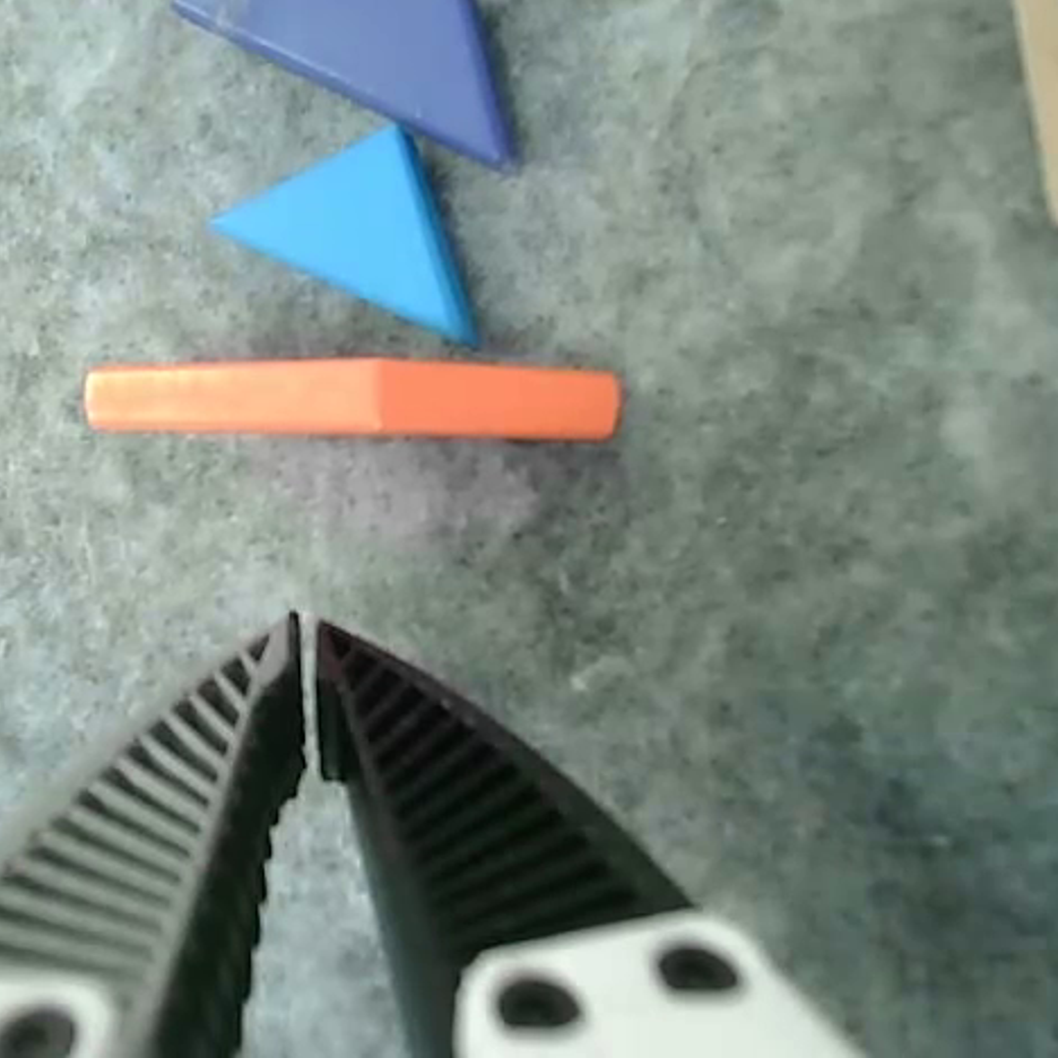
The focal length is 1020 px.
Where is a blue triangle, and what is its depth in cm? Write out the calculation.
Pixel: (353, 227)
Edge pixels: (342, 288), (411, 138)
Apparent span = √((411 - 342)² + (288 - 138)²) = 165 px
Physical span ≈ 2.6 cm
Depth = focal length · physical span / apparent span = 1020 · 2.6 / 165 = 16.1 cm
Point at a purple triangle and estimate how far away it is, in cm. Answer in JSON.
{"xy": [353, 30], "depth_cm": 16.7}
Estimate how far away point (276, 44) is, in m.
0.172
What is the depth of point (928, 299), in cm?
14.4
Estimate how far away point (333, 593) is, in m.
0.174
